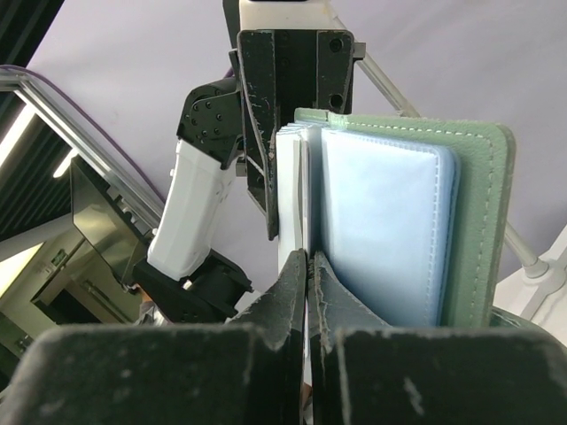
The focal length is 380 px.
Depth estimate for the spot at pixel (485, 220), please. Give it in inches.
3.5 in

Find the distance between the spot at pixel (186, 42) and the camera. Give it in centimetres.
70.2 cm

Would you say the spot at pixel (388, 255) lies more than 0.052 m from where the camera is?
yes

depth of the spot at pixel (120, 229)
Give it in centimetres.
70.2 cm

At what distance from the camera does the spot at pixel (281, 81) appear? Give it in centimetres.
23.5 cm

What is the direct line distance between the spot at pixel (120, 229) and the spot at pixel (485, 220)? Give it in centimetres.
70.1 cm

